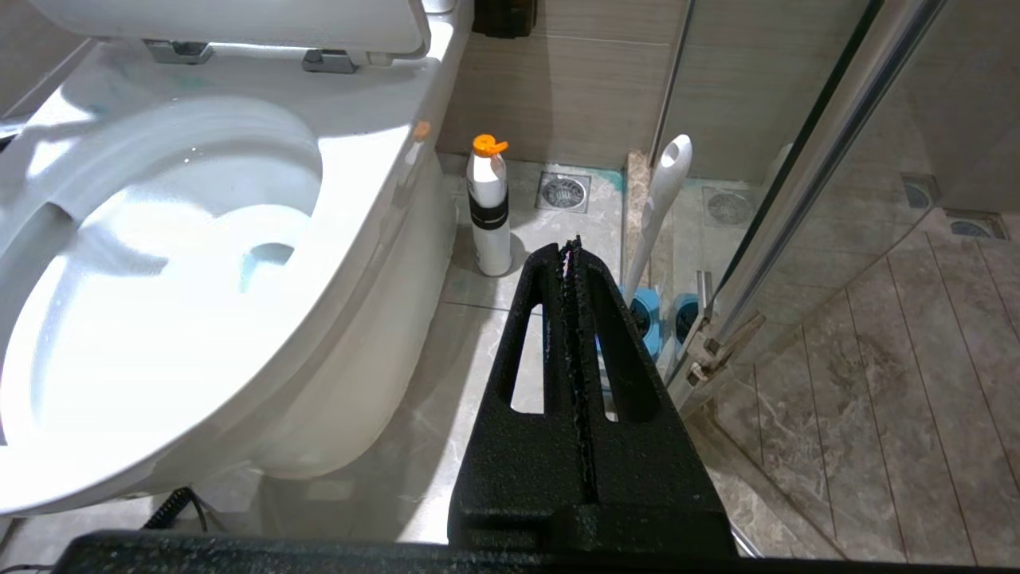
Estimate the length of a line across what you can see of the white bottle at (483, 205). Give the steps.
True size ≈ 5.8 cm
Edges: (469, 206), (508, 205)
Size in the image = √((508 − 469)² + (206 − 205)²) = 39 px
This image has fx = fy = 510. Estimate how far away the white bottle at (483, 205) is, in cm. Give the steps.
Distance from the camera = focal length × true size ÷ size in the image = 510 × 5.8 ÷ 39 = 75.8 cm
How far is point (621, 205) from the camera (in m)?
0.95
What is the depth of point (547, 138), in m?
0.96
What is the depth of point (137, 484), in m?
0.34
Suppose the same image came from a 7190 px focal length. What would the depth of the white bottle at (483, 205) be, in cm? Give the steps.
Distance from the camera = focal length × true size ÷ size in the image = 7190 × 5.8 ÷ 39 = 1069.3 cm
